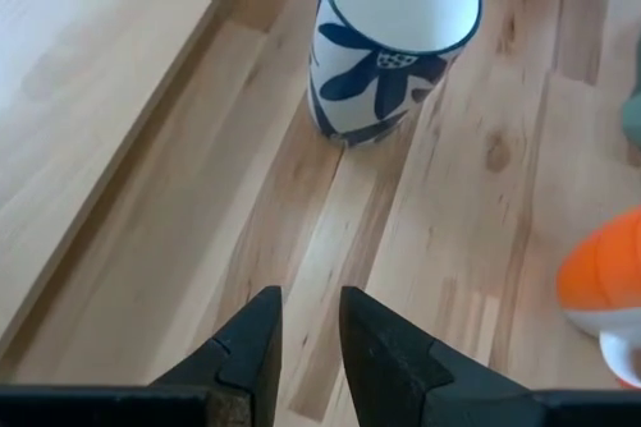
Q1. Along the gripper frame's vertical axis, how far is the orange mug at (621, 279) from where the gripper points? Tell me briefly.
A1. It's 0.041 m down in the gripper's frame.

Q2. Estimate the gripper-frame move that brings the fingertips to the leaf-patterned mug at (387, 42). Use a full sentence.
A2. It's 0.041 m to the right, 0.074 m up and 0.120 m forward in the gripper's frame.

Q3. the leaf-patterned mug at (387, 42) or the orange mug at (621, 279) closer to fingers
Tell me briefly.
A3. The leaf-patterned mug sits closer.

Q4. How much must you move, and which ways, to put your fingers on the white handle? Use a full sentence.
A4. Move the gripper 0.180 m to the right, 0.085 m down and 0.098 m forward.

